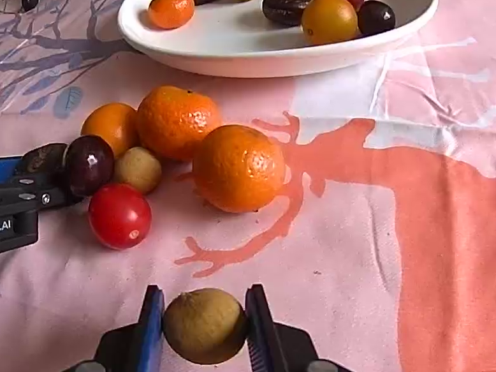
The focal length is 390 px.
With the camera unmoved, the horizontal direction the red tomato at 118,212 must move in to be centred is right.
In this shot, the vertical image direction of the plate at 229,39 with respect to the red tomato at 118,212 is up.
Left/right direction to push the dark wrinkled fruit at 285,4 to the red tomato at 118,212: left.
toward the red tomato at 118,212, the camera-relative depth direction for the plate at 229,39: closer
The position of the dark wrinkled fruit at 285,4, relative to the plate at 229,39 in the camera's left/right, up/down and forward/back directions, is 4 cm right, 2 cm up and 2 cm back.
